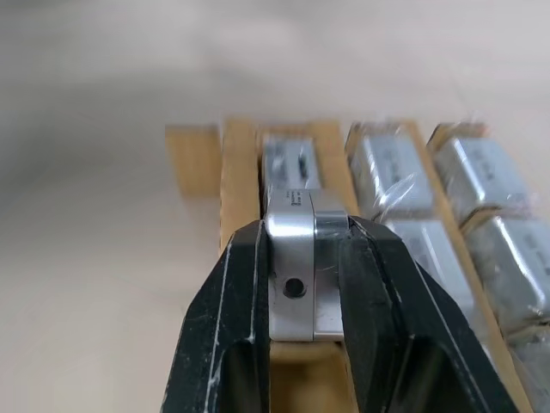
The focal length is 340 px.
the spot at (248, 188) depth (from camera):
0.154 m
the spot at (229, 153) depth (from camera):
0.164 m
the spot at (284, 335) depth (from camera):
0.101 m
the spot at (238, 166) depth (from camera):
0.160 m
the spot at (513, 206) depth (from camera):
0.143 m
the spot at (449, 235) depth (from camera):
0.140 m
